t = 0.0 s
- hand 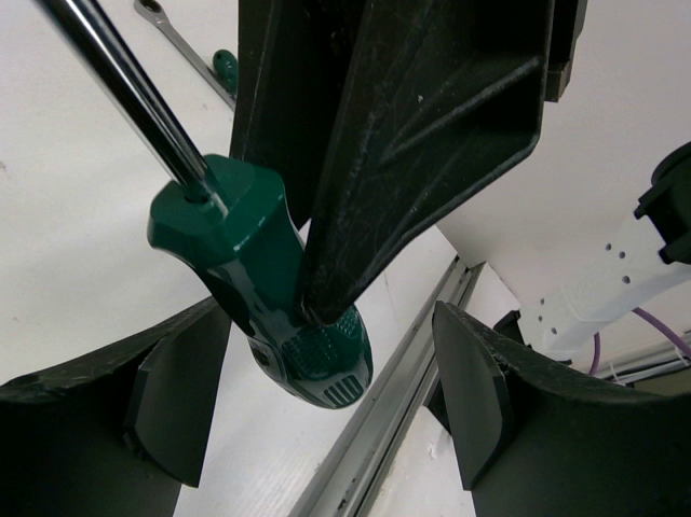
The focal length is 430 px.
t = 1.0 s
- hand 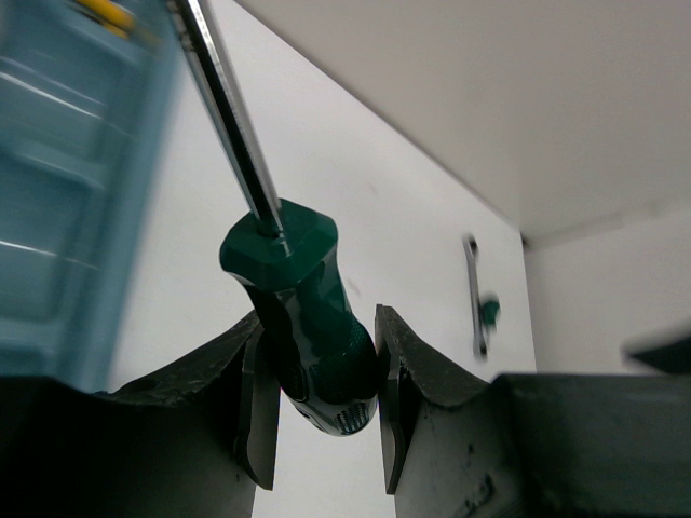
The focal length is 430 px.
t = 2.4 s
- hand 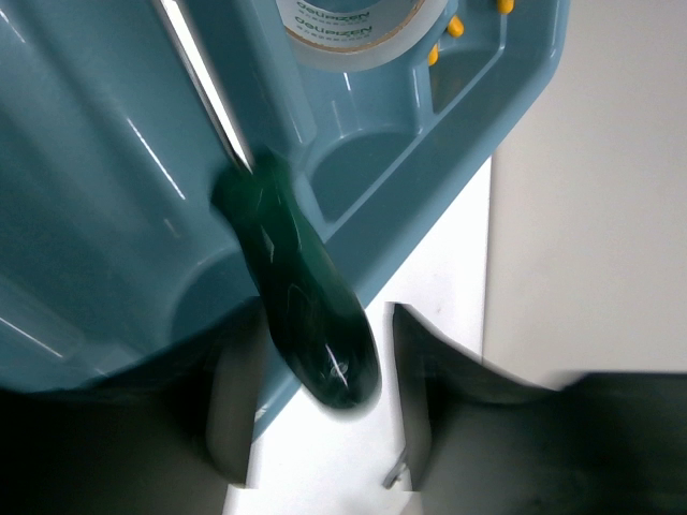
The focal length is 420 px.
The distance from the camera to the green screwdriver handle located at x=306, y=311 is 5.0in.
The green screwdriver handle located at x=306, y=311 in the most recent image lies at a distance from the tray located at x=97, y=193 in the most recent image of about 5.0in.
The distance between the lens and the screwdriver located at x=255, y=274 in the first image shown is 3.0in.
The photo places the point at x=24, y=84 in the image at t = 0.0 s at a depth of 15.7in.
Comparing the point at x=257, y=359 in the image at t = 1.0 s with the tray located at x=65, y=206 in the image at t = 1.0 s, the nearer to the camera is the point at x=257, y=359 in the image at t = 1.0 s.
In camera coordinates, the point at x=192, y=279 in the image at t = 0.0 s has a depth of 16.2in.
